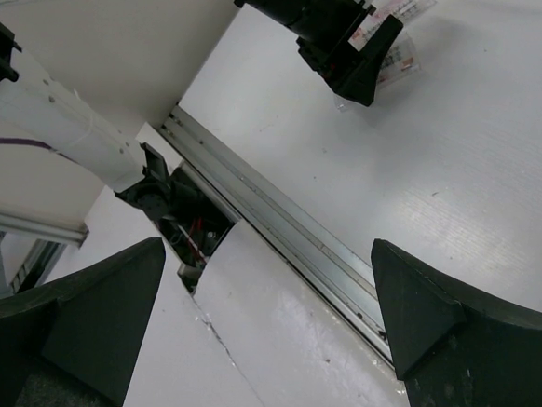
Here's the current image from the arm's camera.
Along the camera's viewing axis, the spot at [28, 23] is 604 millimetres out.
For the spot at [380, 114] versus the spot at [538, 130], the deeper object is the spot at [380, 114].
The spot at [372, 169] sits 454 millimetres from the camera.
Seen from the camera, of the spot at [161, 190] and the spot at [436, 242] the further one is the spot at [161, 190].
